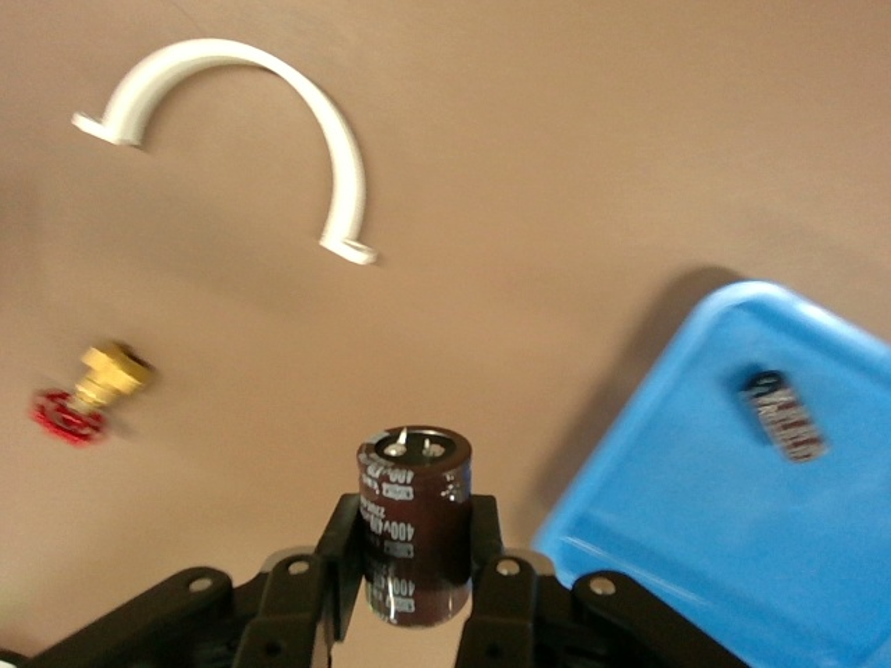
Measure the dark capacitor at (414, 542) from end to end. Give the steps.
True span ~ 5.0 cm
Opposite edges: (414, 426), (414, 626)
Apparent span = 626 - 426 = 200 px
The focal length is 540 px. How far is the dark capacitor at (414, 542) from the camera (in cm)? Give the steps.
Depth = focal length * true span / apparent span = 540 * 5.0 / 200 = 13.5 cm
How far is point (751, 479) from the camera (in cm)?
40.0
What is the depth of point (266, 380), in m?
0.406
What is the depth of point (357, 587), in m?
0.146
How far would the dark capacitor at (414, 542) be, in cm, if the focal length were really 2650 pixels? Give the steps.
Depth = focal length * true span / apparent span = 2650 * 5.0 / 200 = 66.2 cm
